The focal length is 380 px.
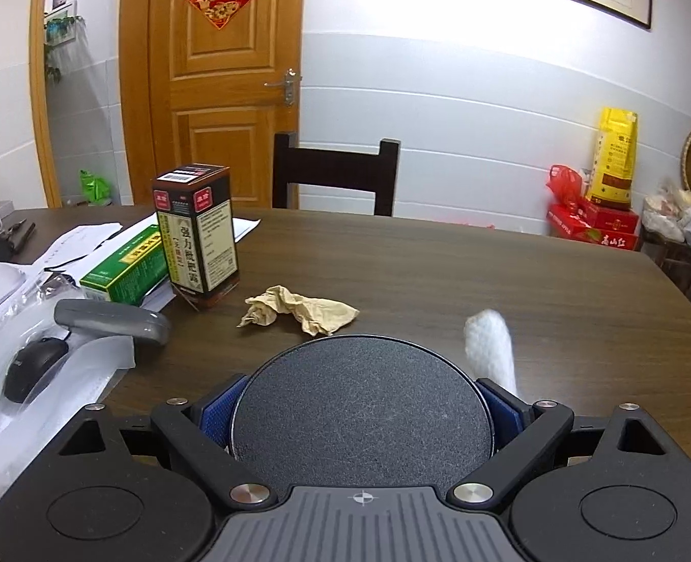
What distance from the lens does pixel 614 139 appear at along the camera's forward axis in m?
1.455

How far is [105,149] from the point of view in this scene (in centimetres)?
201.0

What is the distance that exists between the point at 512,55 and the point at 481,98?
299 millimetres

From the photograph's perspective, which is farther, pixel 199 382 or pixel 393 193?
pixel 393 193

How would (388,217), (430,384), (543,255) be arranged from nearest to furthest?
(430,384), (543,255), (388,217)

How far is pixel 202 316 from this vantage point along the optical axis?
1.380ft

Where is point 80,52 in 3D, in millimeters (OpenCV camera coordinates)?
(-1734, -1485, 1669)

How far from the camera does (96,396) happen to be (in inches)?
11.86

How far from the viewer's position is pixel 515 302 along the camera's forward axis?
463 millimetres

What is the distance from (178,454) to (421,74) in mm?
1953

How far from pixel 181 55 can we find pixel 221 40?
0.771 ft

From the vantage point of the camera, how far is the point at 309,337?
0.396 meters

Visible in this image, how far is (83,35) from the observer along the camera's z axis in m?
1.604

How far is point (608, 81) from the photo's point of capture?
1.480 metres

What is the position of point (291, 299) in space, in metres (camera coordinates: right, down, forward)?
(-0.059, 0.020, 0.415)

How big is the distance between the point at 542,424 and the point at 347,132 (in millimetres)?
1949

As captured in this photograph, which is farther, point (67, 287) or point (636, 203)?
point (636, 203)

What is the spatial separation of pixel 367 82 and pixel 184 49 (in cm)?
96.7

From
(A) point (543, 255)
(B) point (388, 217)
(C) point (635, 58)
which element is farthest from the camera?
(C) point (635, 58)

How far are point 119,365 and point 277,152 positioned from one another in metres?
0.974

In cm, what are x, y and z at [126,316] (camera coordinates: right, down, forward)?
(-22.3, 3.5, 34.0)

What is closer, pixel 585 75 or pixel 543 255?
pixel 543 255

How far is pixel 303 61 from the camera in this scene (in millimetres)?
1685
